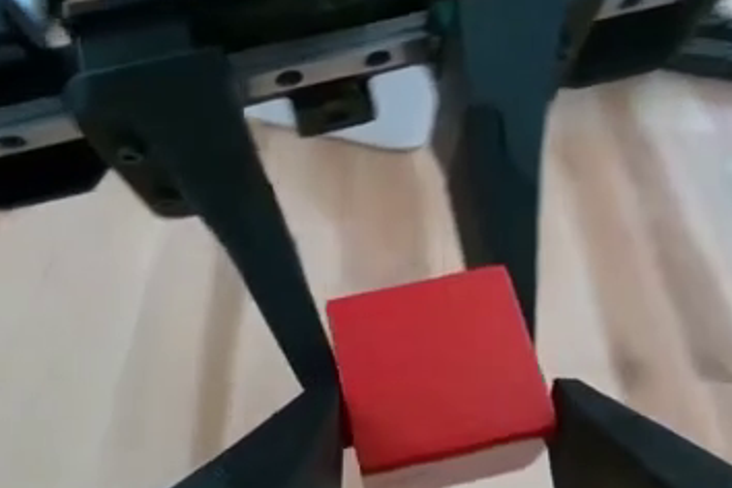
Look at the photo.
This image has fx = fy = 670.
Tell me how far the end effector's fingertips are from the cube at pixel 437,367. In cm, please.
0.9 centimeters
